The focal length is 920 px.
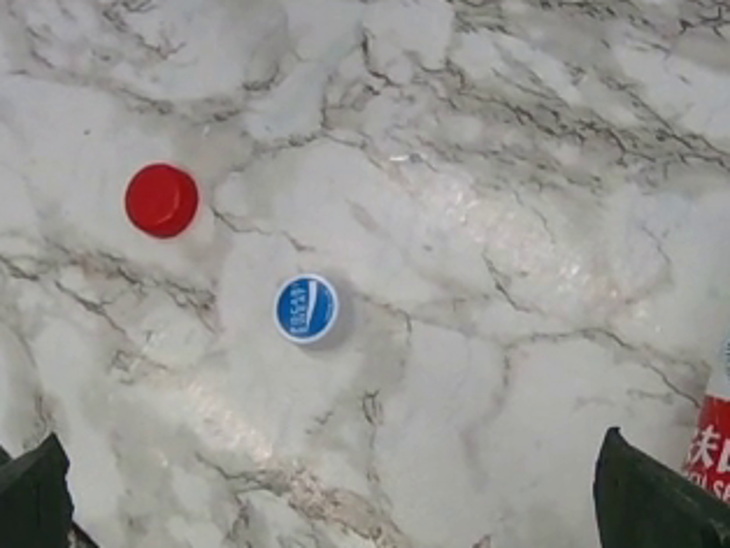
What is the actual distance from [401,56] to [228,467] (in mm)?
186

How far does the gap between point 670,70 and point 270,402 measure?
20.3 cm

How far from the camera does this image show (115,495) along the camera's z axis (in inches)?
15.43

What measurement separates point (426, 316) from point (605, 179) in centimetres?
8.5

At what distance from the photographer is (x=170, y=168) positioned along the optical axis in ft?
1.329

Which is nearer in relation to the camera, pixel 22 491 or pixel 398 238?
pixel 22 491

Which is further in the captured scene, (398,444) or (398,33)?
(398,33)

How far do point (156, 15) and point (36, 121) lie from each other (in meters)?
0.080

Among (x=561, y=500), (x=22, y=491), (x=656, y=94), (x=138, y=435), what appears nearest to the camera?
(x=22, y=491)

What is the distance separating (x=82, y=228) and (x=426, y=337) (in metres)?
0.177

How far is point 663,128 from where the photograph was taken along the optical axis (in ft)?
1.126

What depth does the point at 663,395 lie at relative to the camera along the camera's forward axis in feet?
1.056

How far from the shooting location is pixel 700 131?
338 millimetres

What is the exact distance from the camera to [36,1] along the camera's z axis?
469 millimetres

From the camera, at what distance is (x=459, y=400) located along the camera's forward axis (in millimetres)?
348

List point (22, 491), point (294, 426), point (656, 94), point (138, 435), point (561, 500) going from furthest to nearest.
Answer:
point (138, 435), point (294, 426), point (656, 94), point (561, 500), point (22, 491)

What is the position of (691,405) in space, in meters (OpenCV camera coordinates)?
(0.115, 0.046, 0.318)

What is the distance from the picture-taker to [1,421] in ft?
1.386

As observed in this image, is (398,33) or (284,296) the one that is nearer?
(284,296)

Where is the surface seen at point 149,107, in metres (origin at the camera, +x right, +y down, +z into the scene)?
(-0.099, -0.076, 0.429)

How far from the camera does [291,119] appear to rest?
401 millimetres

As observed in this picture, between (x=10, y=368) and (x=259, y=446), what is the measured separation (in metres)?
0.137

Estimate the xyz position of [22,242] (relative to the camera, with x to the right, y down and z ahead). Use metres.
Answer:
(-0.164, -0.015, 0.440)
